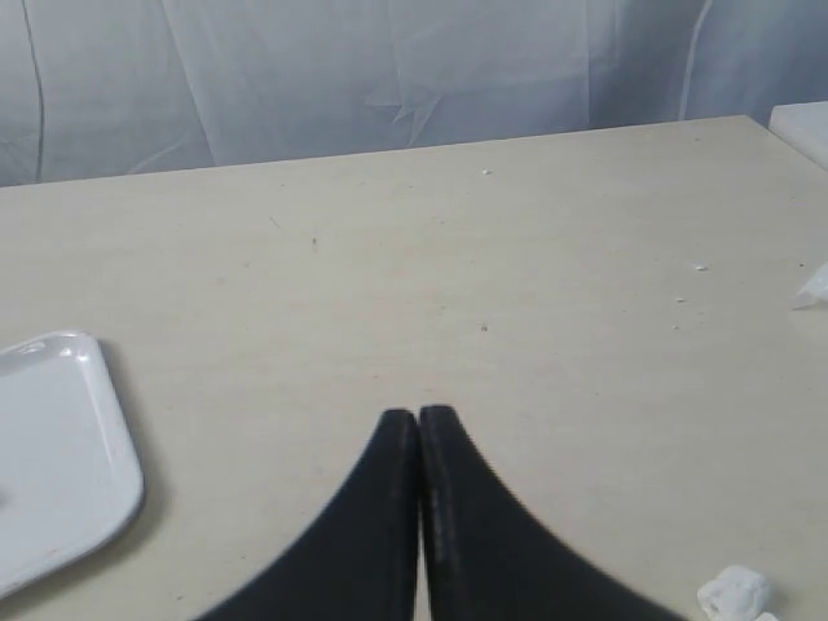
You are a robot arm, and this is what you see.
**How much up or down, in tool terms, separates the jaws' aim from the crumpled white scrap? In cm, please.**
down: 12.6 centimeters

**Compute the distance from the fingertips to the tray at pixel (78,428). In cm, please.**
31.6 centimeters

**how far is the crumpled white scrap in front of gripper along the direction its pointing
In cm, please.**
8.9 centimeters

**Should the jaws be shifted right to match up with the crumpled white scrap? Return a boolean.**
true

